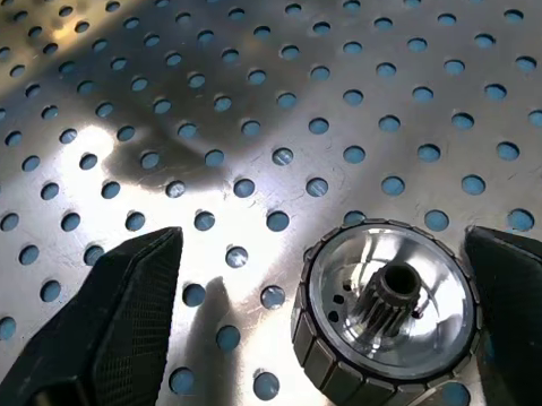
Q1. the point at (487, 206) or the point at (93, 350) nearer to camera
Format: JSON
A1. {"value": "point at (93, 350)"}

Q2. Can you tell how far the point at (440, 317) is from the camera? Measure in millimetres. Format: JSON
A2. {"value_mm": 86}

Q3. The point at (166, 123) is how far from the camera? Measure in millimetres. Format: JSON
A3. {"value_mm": 144}

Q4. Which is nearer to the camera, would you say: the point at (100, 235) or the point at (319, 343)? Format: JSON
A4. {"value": "point at (319, 343)"}

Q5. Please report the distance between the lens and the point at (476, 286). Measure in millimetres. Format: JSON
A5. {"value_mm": 98}

